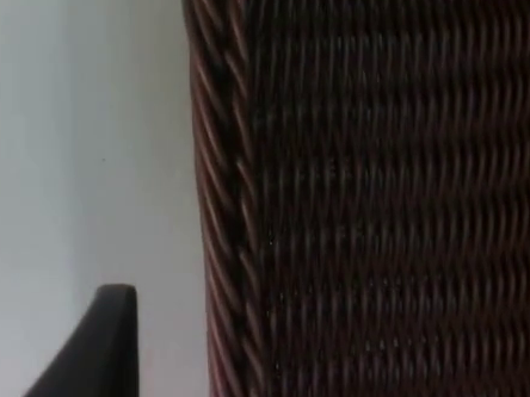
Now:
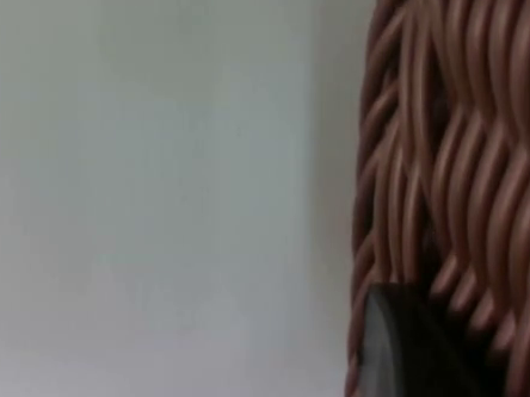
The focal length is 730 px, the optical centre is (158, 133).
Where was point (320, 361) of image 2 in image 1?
out of view
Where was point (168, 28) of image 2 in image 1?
hidden
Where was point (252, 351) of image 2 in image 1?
out of view
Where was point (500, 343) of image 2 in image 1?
on the gripper
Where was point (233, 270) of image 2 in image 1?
out of view
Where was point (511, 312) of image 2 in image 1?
on the gripper
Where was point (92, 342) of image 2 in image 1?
out of view
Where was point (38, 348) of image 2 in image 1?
out of view
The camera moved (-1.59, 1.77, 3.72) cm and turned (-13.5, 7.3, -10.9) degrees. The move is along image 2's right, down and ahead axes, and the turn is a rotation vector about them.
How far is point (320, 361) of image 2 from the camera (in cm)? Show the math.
Match in image 1: out of view, so can't triangulate
Depth by eye ≈ 28.8 cm
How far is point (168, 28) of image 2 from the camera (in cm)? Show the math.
Match in image 1: hidden, so can't triangulate
Depth by eye ≈ 23.5 cm
